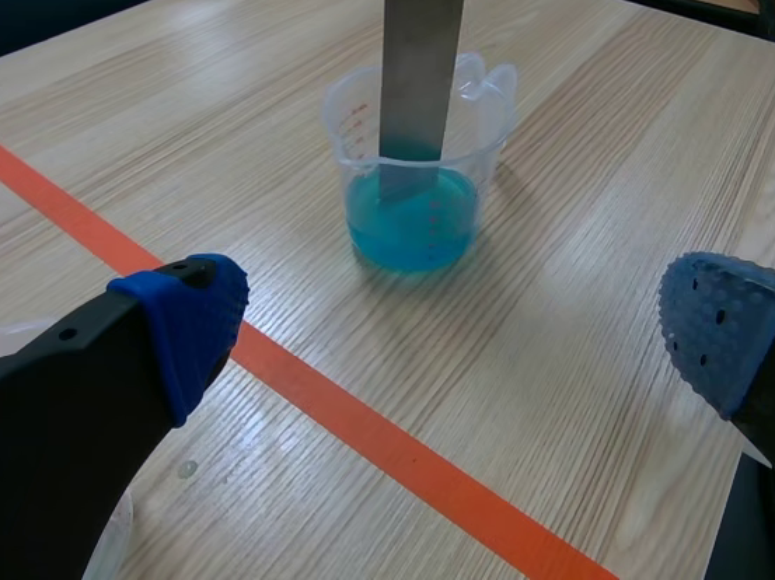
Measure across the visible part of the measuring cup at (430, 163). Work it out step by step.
True span ~ 7.5 cm
Opposite edges: (341, 176), (496, 155)
Span in the image = sqrt((496 - 341)**2 + (176 - 155)**2) = 156 px
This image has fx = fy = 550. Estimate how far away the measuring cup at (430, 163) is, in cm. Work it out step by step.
Distance = focal length * true span / span in the image = 550 * 7.5 / 156 = 26.4 cm
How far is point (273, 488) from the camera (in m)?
0.227
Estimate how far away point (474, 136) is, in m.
0.307
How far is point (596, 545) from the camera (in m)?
0.214
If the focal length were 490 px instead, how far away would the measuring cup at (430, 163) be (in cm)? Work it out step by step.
Distance = focal length * true span / span in the image = 490 * 7.5 / 156 = 23.6 cm
